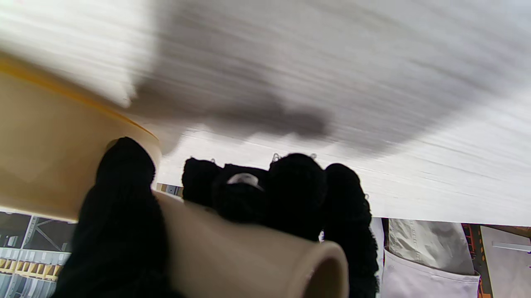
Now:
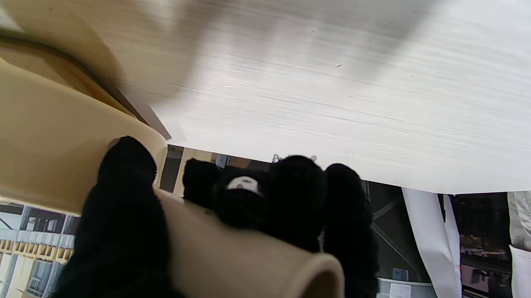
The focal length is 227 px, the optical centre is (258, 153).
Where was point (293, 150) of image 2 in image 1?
hidden
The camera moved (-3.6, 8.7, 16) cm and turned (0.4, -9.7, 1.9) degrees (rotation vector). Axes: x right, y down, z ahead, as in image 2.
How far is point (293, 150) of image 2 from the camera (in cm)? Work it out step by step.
In image 1: hidden, so can't triangulate
Estimated depth ≈ 32.3 cm
